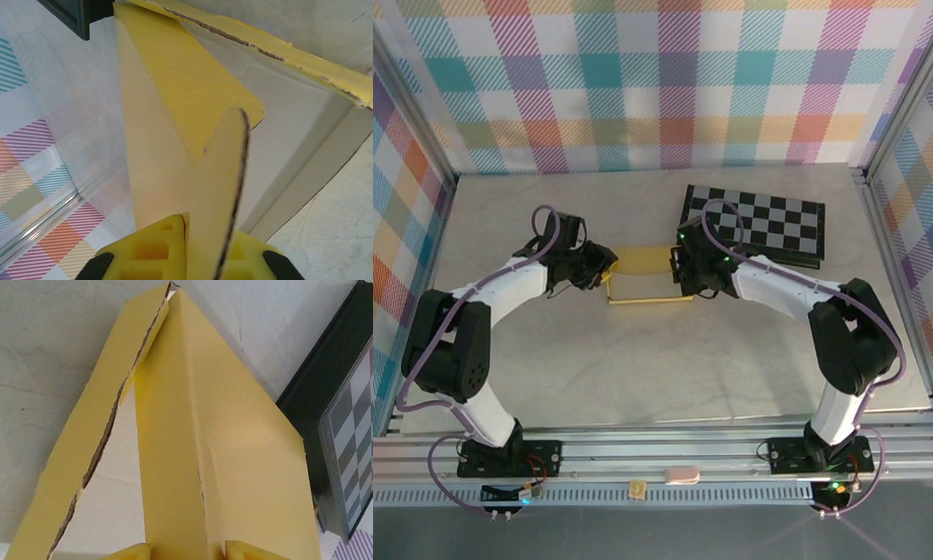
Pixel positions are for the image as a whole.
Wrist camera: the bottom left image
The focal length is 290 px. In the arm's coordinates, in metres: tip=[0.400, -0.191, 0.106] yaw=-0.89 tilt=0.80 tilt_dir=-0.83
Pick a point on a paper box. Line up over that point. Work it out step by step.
Paper box: pixel (199, 439)
Spot straight below the gripper: (69, 471)
Offset right in the picture ~ 0.015 m
Offset up in the picture ~ 0.034 m
Picture right, in the arm's axes = (cos(yaw), sin(yaw)) = (cos(-0.89), sin(-0.89)) = (0.629, -0.777)
Picture up, in the arm's axes = (-sin(yaw), cos(yaw)) = (0.777, 0.629)
Move = offset right * picture right + offset up * picture up = 0.015 * (0.629, -0.777) + 0.034 * (0.777, 0.629) = (0.036, 0.010) m
Target = tip + move = (0.400, -0.191) + (0.036, 0.010) = (0.436, -0.181) m
Length of the move = sqrt(0.036**2 + 0.010**2) = 0.037 m
Already lined up (within 0.02 m)? 0.037 >= 0.02, so no
